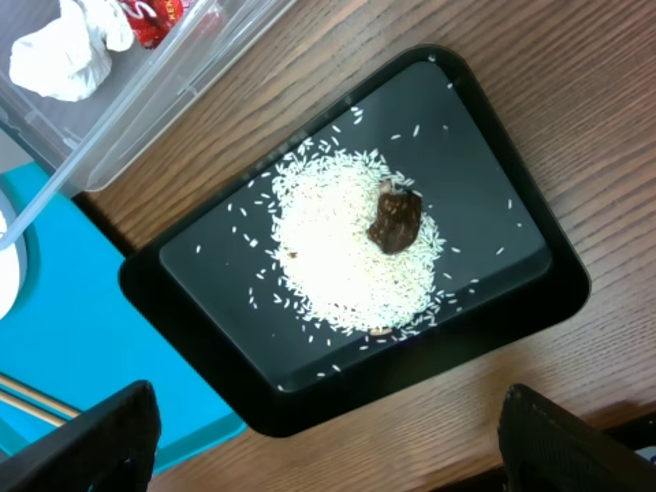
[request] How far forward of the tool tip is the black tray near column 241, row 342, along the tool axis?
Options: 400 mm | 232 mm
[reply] 232 mm
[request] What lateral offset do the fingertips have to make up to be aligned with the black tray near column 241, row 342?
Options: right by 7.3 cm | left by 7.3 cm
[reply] left by 7.3 cm
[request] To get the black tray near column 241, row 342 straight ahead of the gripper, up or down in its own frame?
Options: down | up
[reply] down
